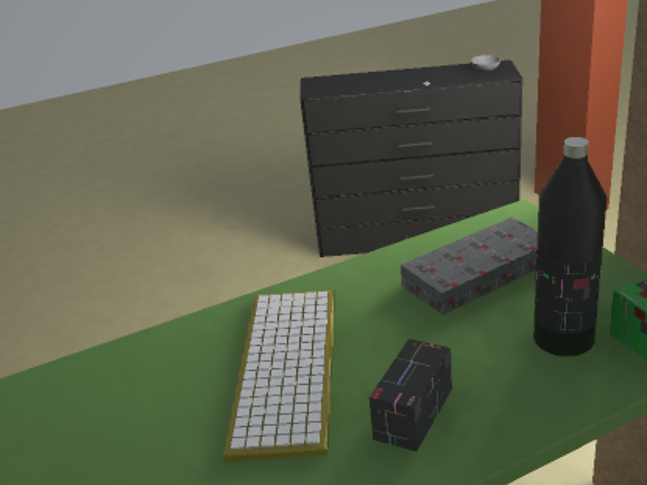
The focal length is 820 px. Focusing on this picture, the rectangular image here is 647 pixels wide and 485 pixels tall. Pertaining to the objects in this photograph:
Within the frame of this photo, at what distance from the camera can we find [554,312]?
110.6cm

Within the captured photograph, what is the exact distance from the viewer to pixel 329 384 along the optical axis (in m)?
1.12

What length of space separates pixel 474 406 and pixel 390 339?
7.54 inches

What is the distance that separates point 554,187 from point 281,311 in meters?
0.47

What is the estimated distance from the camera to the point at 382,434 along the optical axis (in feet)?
3.36

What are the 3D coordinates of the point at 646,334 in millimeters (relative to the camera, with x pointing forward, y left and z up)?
(1092, -444, -127)

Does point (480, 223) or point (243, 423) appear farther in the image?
point (480, 223)

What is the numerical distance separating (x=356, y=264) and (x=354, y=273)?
30 mm

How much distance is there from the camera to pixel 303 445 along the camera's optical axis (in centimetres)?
102.4

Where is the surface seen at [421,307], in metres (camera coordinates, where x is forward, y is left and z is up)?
(1.276, -0.155, -0.103)

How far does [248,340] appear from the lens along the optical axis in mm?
1227

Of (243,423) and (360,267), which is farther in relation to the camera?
(360,267)

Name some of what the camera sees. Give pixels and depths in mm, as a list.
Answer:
- bottle (569, 254): 1051 mm
- box (473, 265): 1288 mm

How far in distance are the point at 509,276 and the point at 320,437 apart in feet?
1.47

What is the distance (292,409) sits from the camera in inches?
42.55

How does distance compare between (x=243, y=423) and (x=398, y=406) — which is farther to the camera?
(x=243, y=423)

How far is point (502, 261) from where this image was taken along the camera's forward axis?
129.0 centimetres

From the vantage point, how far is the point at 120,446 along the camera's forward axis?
1081mm
